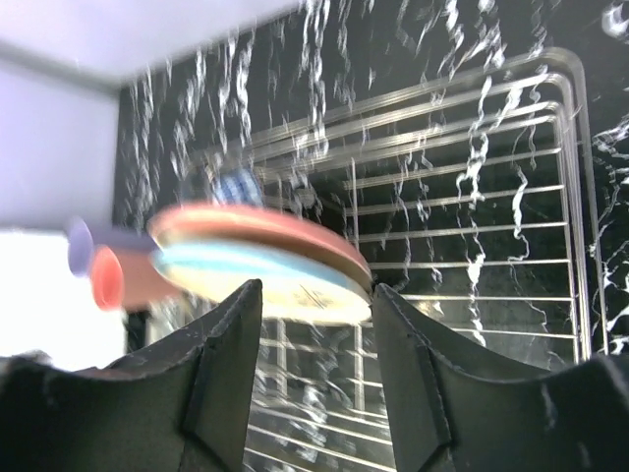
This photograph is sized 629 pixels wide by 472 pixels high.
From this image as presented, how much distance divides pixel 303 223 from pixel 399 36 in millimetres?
271

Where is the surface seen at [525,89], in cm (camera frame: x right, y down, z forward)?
(18.9, -13.7, 34.9)

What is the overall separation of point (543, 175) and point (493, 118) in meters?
0.07

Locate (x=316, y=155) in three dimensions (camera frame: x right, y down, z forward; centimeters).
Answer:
(-0.2, -10.6, 48.5)

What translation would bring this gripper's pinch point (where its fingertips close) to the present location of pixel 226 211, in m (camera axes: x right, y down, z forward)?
(-0.066, -0.040, 0.137)

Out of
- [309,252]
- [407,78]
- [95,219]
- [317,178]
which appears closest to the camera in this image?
[309,252]

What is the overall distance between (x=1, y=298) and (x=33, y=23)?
1.429ft

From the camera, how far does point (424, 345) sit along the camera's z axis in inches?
3.33

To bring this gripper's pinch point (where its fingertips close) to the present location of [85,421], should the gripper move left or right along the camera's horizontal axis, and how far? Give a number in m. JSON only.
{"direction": "left", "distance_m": 0.026}

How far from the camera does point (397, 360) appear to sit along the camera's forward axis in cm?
10.1

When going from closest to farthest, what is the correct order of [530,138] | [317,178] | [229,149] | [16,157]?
[530,138]
[317,178]
[229,149]
[16,157]

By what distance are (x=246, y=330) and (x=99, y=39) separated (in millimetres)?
705

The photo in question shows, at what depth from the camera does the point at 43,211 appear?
71.1cm

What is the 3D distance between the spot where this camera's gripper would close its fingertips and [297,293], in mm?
216

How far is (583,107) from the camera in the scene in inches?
12.66

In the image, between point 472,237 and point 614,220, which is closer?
point 614,220

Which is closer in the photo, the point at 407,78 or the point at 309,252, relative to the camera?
the point at 309,252

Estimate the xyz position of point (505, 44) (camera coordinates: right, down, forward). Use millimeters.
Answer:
(177, -185, 361)

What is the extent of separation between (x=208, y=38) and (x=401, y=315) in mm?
648

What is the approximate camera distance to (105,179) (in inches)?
31.42

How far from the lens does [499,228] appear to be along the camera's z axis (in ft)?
1.17

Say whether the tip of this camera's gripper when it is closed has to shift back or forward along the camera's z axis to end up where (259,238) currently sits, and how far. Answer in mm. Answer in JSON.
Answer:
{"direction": "forward", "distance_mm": 136}

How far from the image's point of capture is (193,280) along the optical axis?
15.08 inches

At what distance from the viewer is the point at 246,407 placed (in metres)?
0.12

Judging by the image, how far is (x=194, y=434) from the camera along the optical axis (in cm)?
7.3

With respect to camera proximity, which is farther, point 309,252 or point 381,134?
point 381,134

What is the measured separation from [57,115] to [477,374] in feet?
2.89
